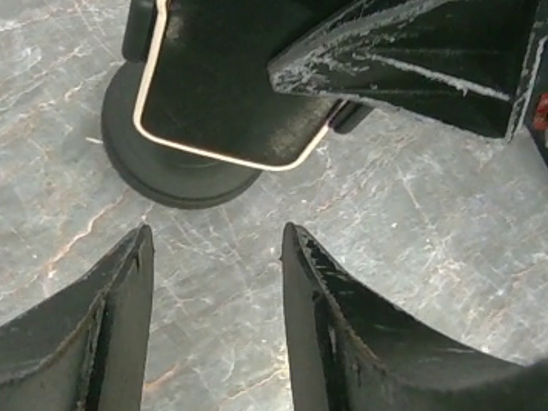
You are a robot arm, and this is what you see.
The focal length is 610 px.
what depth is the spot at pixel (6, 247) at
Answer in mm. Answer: 340 mm
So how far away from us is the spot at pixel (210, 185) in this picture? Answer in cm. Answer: 36.1 cm
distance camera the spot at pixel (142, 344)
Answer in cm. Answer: 12.6 cm
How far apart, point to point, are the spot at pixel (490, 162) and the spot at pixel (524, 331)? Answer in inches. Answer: 4.6 in
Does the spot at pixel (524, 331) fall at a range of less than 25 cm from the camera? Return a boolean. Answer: false
